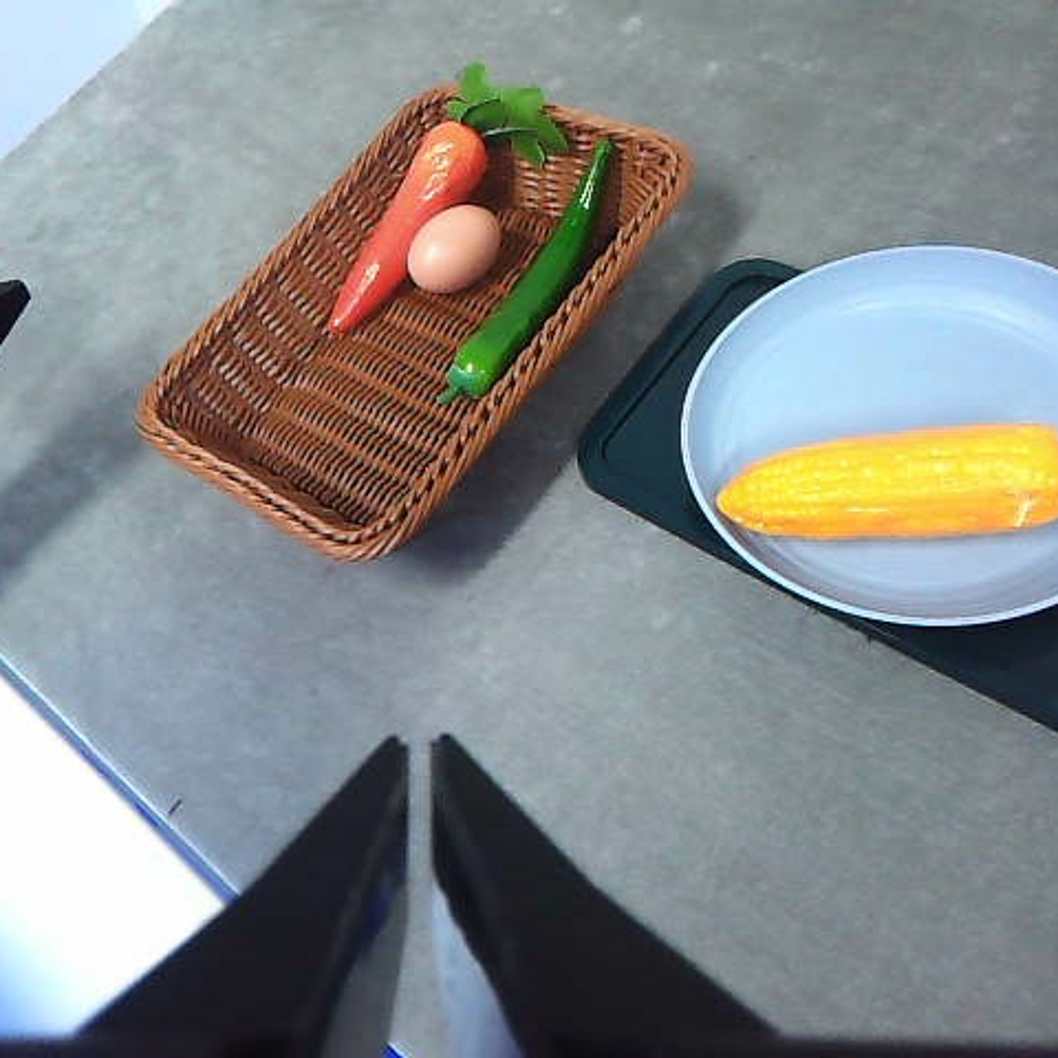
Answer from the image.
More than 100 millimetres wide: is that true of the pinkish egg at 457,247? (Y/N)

N.

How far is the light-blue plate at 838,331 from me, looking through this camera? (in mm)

486 millimetres.

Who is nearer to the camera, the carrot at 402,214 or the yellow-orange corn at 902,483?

The yellow-orange corn.

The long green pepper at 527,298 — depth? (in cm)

52.3 centimetres.

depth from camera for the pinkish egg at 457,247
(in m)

0.550 metres.

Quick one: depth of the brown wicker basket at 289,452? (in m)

0.557 metres.

